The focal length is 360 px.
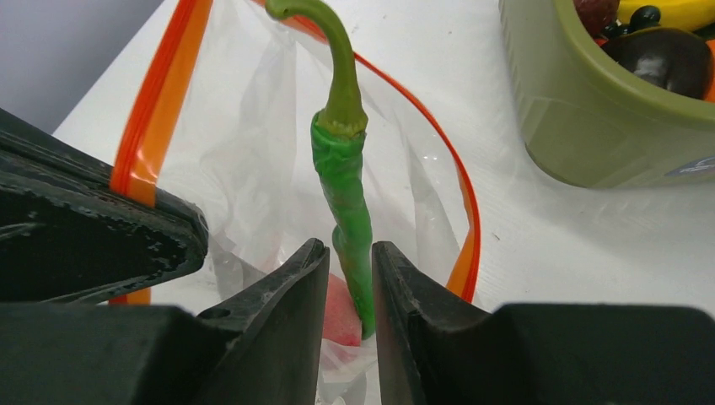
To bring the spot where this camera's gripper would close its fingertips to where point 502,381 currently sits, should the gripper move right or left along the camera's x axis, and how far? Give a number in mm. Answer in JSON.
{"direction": "right", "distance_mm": 16}

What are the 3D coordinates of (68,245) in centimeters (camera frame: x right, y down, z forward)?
(-7.0, 1.1, 8.8)

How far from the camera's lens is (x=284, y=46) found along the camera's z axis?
16.54 inches

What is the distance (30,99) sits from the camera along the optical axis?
442mm

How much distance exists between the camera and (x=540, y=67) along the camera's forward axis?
0.756ft

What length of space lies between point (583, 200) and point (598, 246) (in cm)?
4.1

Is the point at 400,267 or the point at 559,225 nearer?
the point at 400,267

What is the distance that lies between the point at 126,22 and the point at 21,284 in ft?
1.70

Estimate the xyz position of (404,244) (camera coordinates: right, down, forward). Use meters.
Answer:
(0.045, 0.039, 0.330)

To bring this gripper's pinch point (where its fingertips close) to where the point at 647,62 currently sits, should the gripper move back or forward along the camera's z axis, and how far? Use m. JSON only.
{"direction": "forward", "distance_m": 0.038}

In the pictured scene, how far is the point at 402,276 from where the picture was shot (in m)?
0.10

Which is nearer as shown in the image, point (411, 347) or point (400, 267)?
point (411, 347)

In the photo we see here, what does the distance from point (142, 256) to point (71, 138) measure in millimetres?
462

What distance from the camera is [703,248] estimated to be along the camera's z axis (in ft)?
0.93

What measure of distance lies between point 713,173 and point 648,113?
142 mm

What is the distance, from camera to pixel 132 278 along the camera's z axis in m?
0.10

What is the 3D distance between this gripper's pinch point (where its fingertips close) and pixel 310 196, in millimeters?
215

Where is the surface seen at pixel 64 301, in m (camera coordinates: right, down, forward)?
(-0.075, 0.026, 0.093)

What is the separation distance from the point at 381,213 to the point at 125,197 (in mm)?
263

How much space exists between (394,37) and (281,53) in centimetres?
13.0

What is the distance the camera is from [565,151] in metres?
0.26

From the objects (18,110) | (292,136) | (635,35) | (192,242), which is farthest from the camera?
(18,110)

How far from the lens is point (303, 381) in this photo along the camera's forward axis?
0.293 ft

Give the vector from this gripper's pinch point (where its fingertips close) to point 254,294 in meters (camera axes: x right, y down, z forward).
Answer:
(-0.021, 0.004, -0.064)

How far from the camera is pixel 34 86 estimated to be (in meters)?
0.44

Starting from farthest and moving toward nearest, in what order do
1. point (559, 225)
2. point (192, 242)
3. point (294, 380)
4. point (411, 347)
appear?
point (559, 225)
point (192, 242)
point (294, 380)
point (411, 347)

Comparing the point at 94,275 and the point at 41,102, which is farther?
the point at 41,102
